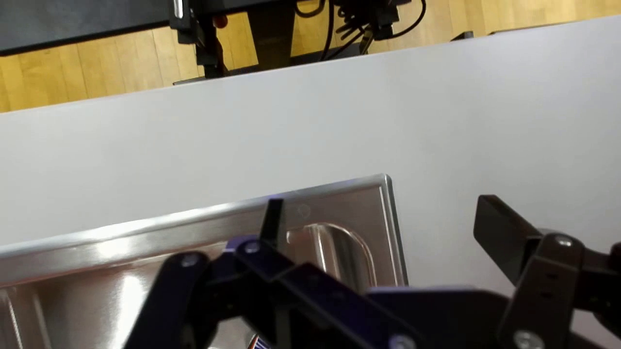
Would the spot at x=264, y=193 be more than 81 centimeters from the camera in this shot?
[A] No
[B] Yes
A

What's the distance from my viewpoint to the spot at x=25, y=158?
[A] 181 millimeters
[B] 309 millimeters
B

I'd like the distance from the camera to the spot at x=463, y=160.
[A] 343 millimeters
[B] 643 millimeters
A

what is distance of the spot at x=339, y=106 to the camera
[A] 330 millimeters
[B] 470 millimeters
A

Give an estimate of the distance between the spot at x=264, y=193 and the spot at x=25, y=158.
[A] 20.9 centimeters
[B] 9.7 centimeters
A

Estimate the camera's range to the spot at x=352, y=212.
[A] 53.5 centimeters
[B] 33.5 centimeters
B

